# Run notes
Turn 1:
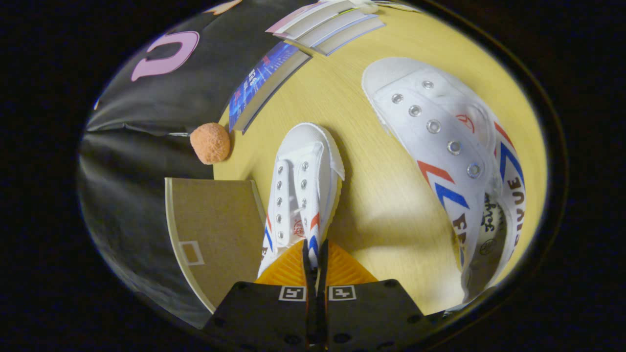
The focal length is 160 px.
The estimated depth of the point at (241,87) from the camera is 32.6 cm.
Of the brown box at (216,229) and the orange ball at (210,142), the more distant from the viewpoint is the orange ball.
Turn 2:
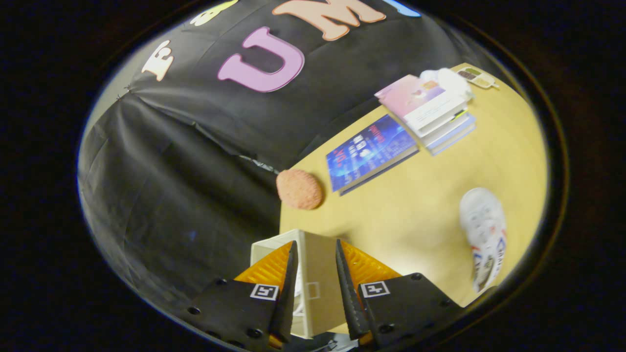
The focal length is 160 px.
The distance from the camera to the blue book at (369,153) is 40.7 cm.
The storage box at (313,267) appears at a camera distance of 22.7 cm.
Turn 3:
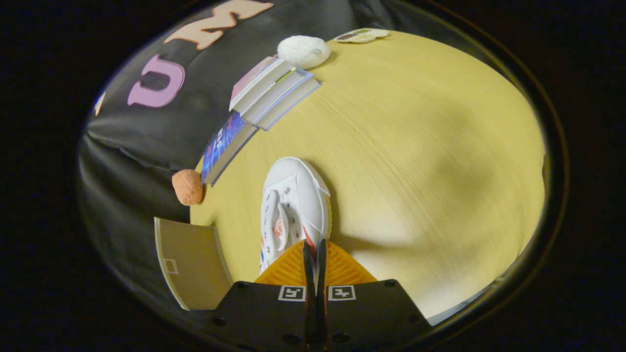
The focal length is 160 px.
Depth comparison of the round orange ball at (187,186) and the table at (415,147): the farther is the round orange ball.
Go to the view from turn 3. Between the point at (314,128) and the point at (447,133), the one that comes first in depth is the point at (447,133).
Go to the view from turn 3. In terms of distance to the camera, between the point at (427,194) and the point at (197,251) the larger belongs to the point at (197,251).
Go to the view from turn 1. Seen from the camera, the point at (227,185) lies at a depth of 24.6 cm.
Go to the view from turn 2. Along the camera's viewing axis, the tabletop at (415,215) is 28.2 cm out.
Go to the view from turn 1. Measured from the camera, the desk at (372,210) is 16.0 cm away.
